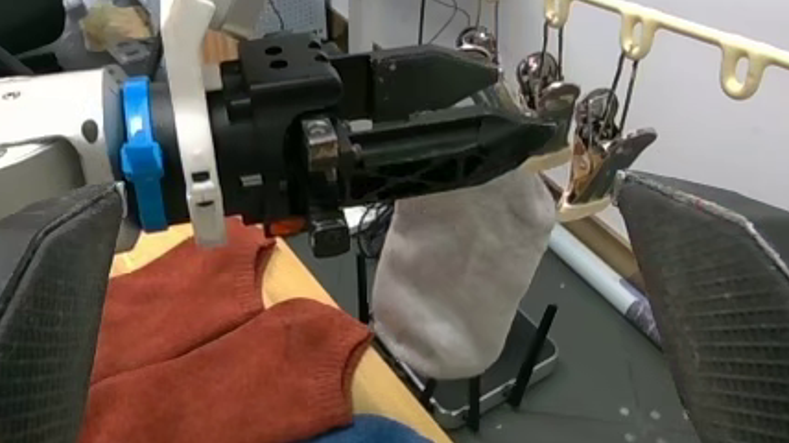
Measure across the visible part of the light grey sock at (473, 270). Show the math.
Physical span ≈ 7.3 cm
Edges: (386, 238), (526, 290)
Span in pixels = √((526 - 386)² + (290 - 238)²) = 149 px
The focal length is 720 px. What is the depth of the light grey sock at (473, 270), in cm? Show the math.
Distance = focal length · physical span / span in pixels = 720 · 7.3 / 149 = 35.3 cm
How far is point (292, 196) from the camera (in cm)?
24.8
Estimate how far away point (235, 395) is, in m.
0.41
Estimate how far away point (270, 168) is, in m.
0.24
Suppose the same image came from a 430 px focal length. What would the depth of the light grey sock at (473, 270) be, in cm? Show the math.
Distance = focal length · physical span / span in pixels = 430 · 7.3 / 149 = 21.1 cm
